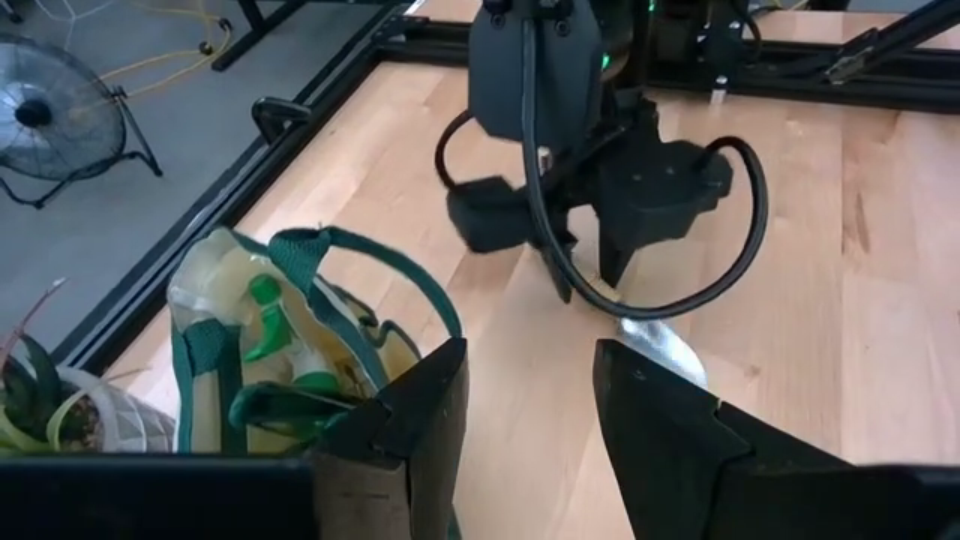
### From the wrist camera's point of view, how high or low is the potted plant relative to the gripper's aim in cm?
7.6cm down in the wrist view.

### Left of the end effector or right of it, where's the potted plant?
I'm going with left.

